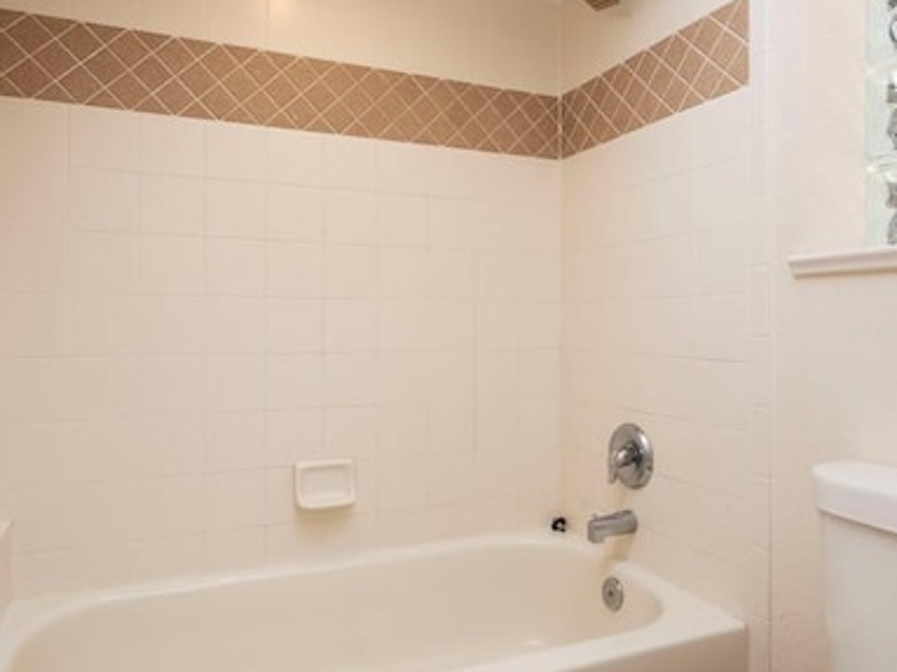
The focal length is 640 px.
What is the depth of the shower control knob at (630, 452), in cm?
170.0
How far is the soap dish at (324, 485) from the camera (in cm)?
175.4
